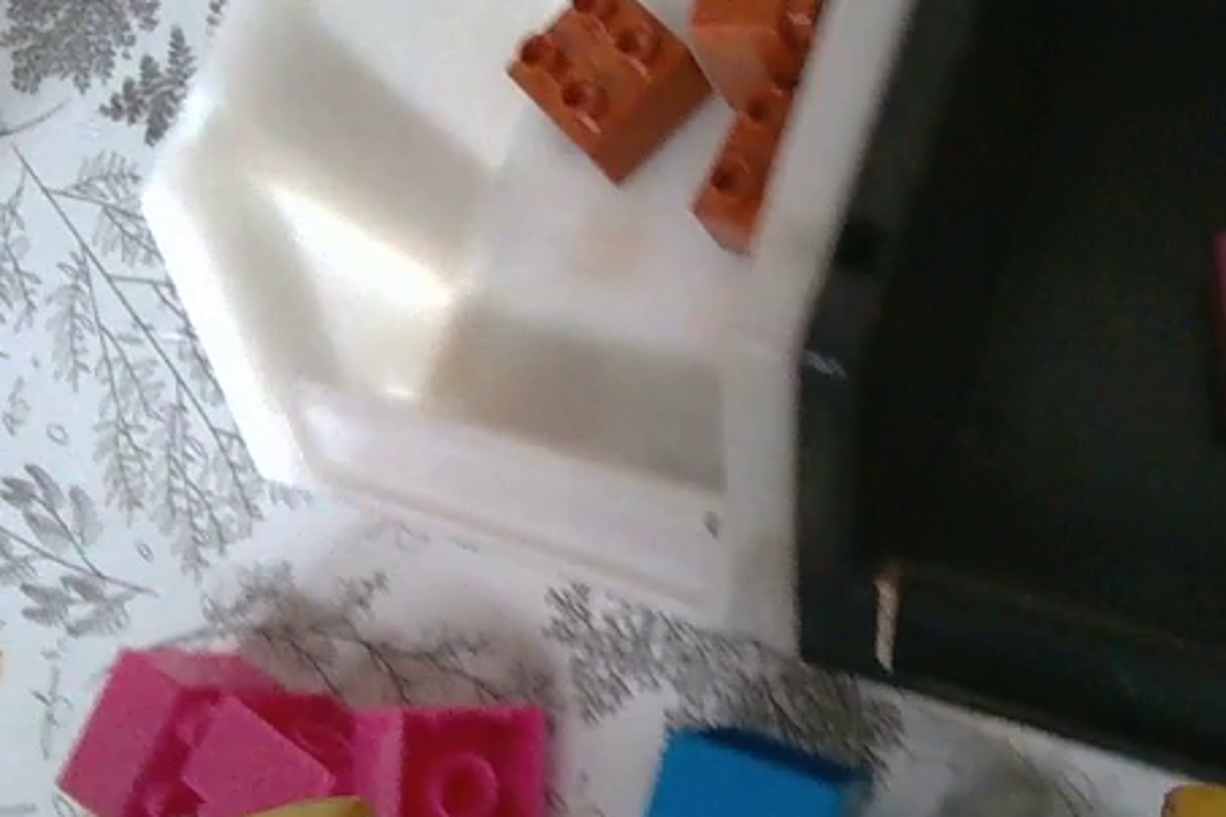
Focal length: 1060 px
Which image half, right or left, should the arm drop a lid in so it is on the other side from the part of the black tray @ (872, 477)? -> Left.
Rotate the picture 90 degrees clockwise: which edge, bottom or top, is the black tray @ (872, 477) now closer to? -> Bottom.
